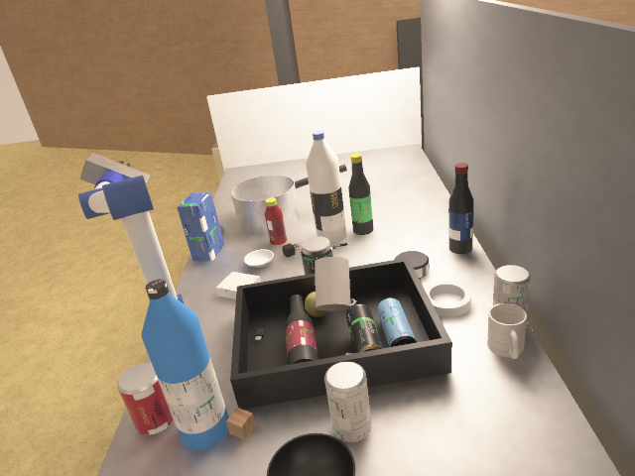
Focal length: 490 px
**Can you tell how far pixel <405, 269> is from the camera (centimetres)? Digits only.**
113.0

**Figure out whether the mug seen at <506, 334> or pixel <252, 204> is nearer the camera.**
mug seen at <506, 334>

**I want the one farther from the camera, pixel <317, 280> or the bottle seen at <275, 222>.**
bottle seen at <275, 222>

**what is distance of pixel <362, 359> to the camera
[centimetres] Digits only.**
88.2

**Estimate the camera's range to pixel <448, 287>. [centimetres] Digits only.**
112.7

